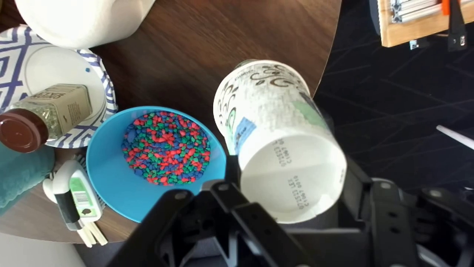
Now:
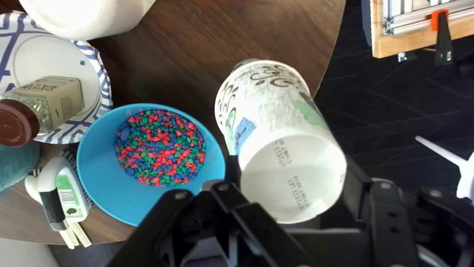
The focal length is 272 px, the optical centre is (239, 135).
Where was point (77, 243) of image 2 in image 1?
[94, 241]
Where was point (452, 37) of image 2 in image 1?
[466, 20]
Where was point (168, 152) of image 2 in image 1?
[174, 152]
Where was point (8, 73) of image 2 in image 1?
[20, 83]
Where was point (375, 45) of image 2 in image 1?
[384, 33]
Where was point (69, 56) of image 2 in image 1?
[74, 64]
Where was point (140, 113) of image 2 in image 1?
[145, 115]
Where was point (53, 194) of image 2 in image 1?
[67, 196]
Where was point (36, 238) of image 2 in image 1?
[57, 238]
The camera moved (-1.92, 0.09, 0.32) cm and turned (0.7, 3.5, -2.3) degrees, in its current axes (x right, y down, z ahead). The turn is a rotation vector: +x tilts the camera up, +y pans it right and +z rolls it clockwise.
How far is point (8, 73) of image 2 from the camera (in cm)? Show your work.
Match in image 1: (20, 83)
Lens distortion: small
Without the rotation = (20, 83) rotated by (-0.7, -3.5, 2.3) degrees = (-6, 74)
Shift in x = -6 - 8 = -14 px
Pixels from centre = -6 - 239 = -245 px
Depth = (focal length * move right - pixels from centre * move ahead) / shift = (272 * (-1.92) - (-245) * 0.32) / (-14) = (-522.24 - (-78.4)) / (-14) = -443.84 / (-14) = 31.7 cm
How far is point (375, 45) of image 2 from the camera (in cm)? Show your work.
Match in image 1: (384, 33)
Lens distortion: small
Without the rotation = (384, 33) rotated by (-0.7, -3.5, 2.3) degrees = (366, 45)
Shift in x = 366 - 375 = -9 px, too small to triangulate
Estimated depth: about 60.8 cm
